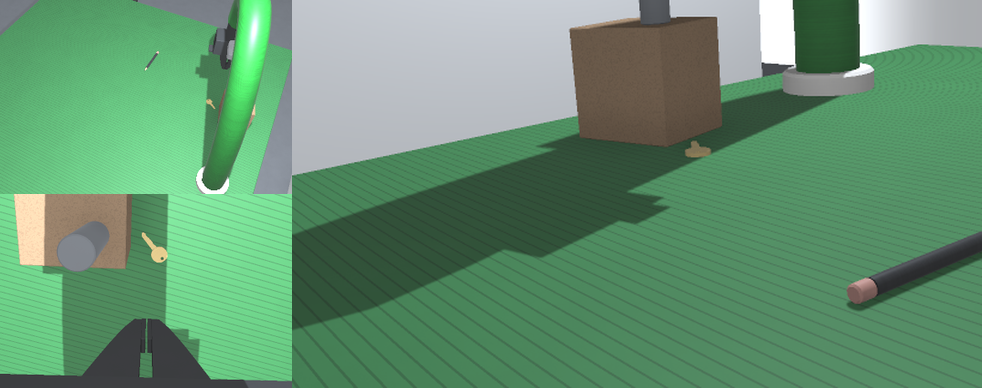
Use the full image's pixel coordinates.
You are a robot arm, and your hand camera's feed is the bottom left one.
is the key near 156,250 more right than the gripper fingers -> yes
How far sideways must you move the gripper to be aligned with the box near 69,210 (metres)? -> Should be 0.065 m to the left.
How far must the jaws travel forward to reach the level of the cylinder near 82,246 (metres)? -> The cylinder near 82,246: 0.015 m.
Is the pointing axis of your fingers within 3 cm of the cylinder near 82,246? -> no
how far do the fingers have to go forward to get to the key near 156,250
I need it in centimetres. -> 17.2 cm or so.
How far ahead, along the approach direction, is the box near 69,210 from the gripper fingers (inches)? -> I'd say 3.2 in.
